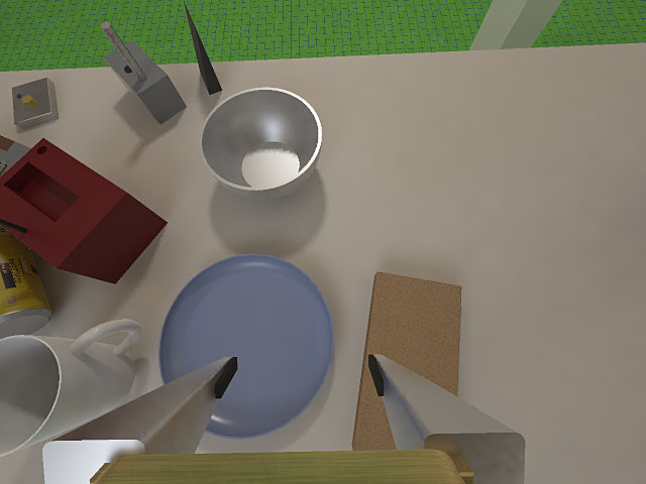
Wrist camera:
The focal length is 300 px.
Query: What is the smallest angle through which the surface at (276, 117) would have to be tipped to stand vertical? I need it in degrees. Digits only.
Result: 28
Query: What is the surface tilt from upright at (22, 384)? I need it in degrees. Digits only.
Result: 5
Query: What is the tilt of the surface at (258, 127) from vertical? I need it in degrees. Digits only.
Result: 37
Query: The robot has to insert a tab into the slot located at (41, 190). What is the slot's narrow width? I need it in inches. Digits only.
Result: 1.1
